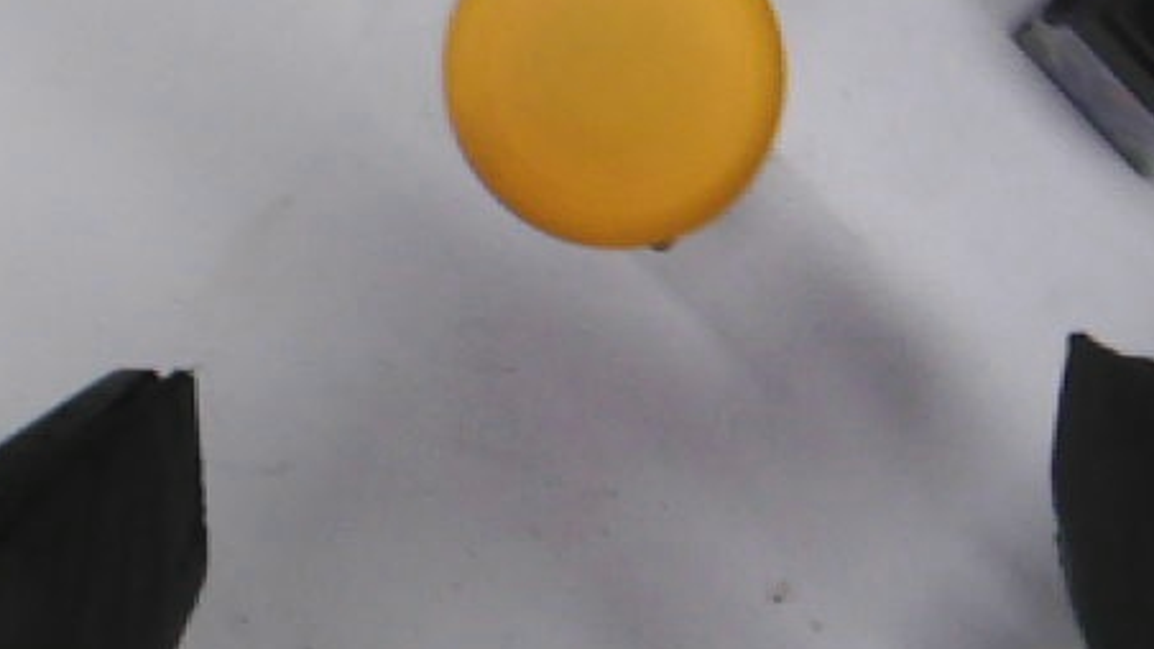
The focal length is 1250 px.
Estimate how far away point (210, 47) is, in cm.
21.0
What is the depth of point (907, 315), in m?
0.21
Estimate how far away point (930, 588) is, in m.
0.21
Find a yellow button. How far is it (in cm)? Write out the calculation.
Location: (614, 42)
Edges: (448, 74), (782, 74)
Span in pixels = 782 − 448 = 334 px
True span ≈ 3.7 cm
Distance = focal length × true span / span in pixels = 1250 × 3.7 / 334 = 13.8 cm
